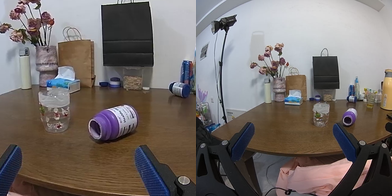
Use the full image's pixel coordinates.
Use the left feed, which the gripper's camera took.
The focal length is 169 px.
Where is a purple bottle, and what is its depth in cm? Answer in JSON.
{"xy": [113, 123], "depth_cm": 30.9}
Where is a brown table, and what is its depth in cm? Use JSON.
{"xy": [177, 155], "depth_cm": 25.8}
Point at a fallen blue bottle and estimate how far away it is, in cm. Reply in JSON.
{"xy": [179, 89], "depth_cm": 63.7}
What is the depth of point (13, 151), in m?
0.10
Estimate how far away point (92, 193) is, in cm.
19.9
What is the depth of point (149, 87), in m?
0.86
